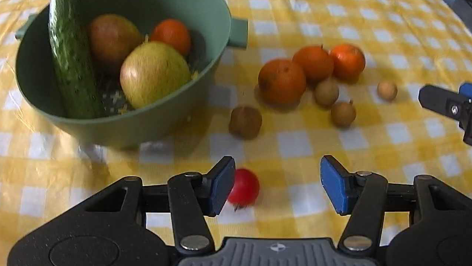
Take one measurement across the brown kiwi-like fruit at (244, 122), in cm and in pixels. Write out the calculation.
Actual size ≈ 2.8 cm
Edge pixels: (230, 119), (261, 126)
Size in the image = sqrt((261 - 230)^2 + (126 - 119)^2) = 32 px
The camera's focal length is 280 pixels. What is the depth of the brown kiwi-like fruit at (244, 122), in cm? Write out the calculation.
Distance from the camera = focal length * actual size / size in the image = 280 * 2.8 / 32 = 24.5 cm
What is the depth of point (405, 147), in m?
0.279
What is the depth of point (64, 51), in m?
0.180
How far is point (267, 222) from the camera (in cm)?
20.5
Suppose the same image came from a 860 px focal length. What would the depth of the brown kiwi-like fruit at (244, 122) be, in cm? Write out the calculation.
Distance from the camera = focal length * actual size / size in the image = 860 * 2.8 / 32 = 75.2 cm
